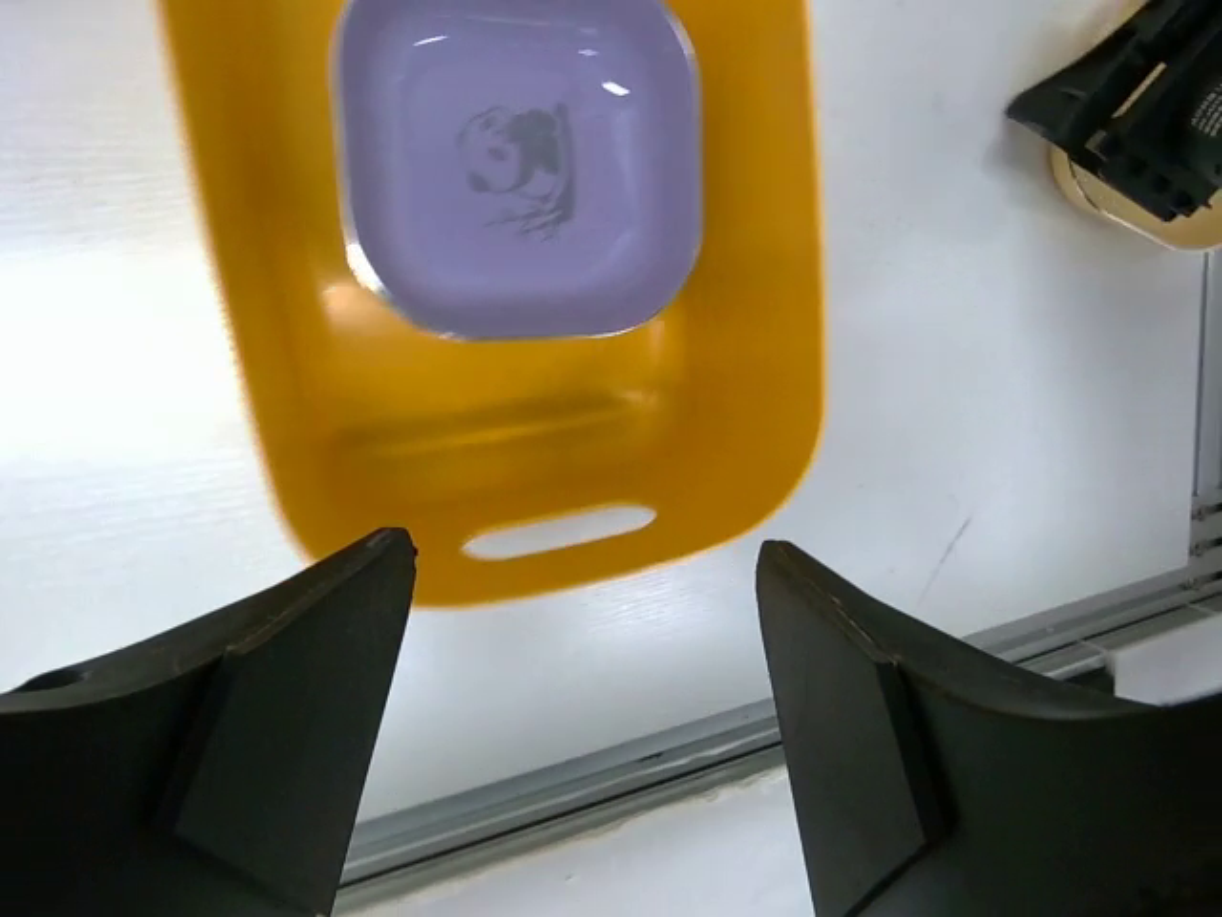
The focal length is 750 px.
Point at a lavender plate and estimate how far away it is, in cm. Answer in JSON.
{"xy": [520, 134], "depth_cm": 32.4}
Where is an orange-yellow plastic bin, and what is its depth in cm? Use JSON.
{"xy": [684, 415], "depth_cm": 38.6}
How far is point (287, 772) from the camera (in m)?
0.095
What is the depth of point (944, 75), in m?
0.428
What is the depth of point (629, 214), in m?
0.341
